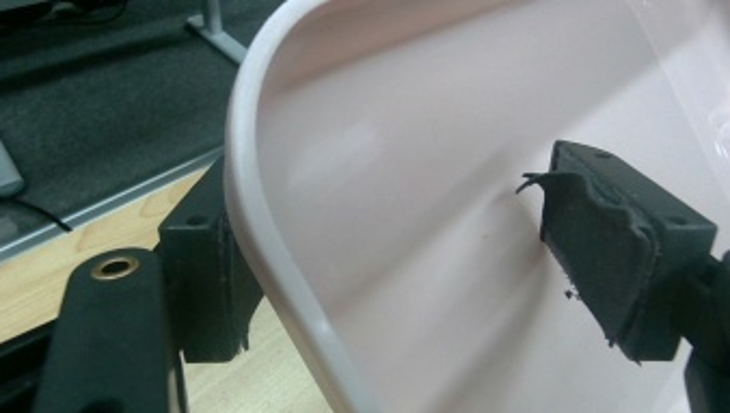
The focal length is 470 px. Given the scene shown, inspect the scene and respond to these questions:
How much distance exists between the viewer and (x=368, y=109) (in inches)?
4.30

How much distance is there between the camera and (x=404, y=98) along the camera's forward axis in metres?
0.116

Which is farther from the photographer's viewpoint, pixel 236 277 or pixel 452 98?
pixel 452 98

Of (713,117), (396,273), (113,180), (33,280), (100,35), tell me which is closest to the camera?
(396,273)

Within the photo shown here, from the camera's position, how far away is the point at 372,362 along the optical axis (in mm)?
101

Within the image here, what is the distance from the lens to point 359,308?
10.2 centimetres

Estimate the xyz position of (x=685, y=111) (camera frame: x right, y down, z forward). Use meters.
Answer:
(0.129, -0.038, 0.181)

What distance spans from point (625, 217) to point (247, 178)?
65 millimetres

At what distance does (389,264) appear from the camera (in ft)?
0.347

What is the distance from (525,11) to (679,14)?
9.2cm

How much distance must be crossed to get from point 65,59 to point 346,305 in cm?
180.2

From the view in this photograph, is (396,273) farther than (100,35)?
No

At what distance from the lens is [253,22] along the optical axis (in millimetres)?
1801

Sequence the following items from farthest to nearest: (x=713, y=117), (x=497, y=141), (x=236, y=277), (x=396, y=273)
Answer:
1. (x=713, y=117)
2. (x=497, y=141)
3. (x=396, y=273)
4. (x=236, y=277)

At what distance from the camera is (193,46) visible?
1659mm

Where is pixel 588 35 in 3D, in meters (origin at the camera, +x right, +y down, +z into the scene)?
(0.081, -0.061, 0.164)

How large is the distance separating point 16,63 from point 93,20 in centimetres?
33.4

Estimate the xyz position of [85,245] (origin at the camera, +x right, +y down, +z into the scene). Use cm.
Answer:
(-17.2, 2.4, 29.5)

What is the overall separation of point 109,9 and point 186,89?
58.1cm

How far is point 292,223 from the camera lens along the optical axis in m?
0.097

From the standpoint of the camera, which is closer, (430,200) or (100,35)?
(430,200)

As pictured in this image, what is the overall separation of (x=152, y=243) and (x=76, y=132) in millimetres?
1239

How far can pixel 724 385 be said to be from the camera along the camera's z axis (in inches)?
2.61
